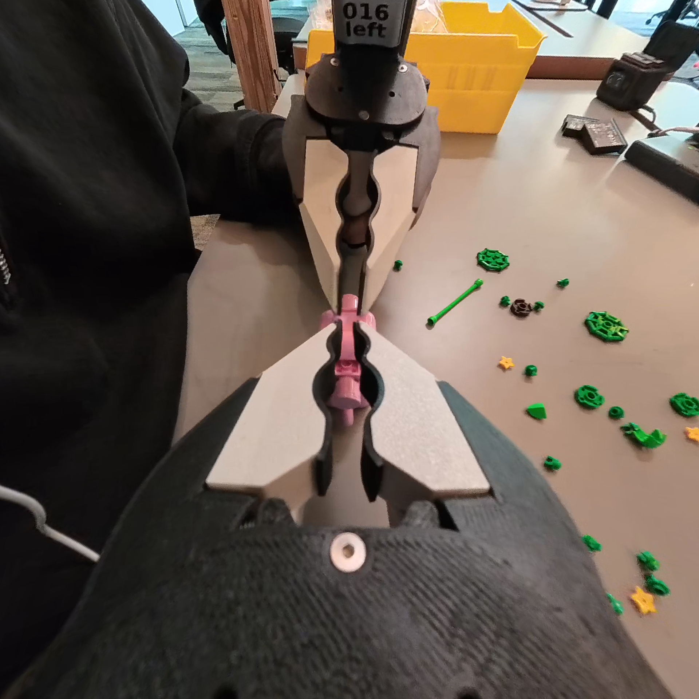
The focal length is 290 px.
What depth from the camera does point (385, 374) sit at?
9.7 centimetres

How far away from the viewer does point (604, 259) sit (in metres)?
0.280

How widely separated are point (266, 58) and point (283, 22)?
1.330ft

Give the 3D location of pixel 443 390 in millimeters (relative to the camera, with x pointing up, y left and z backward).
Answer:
(-13, -29, -91)

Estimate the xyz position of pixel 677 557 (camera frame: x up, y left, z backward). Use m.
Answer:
(-0.108, -0.170, -0.152)

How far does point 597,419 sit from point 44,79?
38.2cm

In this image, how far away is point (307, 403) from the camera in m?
0.085

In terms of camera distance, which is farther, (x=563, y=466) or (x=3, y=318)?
(x=563, y=466)

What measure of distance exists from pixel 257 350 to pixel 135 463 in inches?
3.90

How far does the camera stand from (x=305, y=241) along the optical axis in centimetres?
29.4

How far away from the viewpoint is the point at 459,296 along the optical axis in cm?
24.9

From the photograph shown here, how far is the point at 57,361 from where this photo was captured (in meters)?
0.146

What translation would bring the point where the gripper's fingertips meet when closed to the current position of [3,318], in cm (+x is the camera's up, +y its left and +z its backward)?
(-0.1, 15.2, 2.4)

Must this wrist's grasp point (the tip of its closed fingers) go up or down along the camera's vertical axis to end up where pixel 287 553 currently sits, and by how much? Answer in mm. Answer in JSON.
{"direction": "down", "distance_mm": 49}

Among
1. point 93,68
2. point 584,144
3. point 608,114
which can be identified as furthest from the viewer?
point 608,114

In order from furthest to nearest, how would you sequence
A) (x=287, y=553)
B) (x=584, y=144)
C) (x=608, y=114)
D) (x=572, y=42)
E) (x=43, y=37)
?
1. (x=572, y=42)
2. (x=608, y=114)
3. (x=584, y=144)
4. (x=43, y=37)
5. (x=287, y=553)

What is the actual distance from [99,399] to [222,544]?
6.20 inches

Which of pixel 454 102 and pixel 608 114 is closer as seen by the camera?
pixel 454 102

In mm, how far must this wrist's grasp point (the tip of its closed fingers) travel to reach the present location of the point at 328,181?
82

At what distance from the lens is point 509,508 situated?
0.060m

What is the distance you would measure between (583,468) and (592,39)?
0.964 meters

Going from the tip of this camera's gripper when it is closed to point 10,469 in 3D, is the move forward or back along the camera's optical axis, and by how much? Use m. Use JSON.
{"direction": "back", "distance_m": 0.034}

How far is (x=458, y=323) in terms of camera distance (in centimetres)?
23.8

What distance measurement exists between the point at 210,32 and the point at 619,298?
248.7 centimetres

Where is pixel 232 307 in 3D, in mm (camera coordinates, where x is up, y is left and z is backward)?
(35, 98, -245)

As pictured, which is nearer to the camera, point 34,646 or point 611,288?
point 34,646

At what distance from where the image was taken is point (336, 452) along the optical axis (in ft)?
0.592
